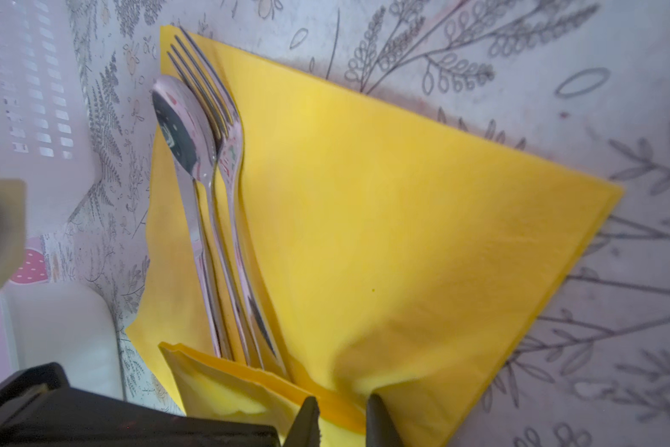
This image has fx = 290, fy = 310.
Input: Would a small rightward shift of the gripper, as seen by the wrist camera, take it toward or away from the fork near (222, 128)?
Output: away from
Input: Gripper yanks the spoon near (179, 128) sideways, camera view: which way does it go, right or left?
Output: right
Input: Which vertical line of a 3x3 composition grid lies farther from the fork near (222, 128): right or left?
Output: right
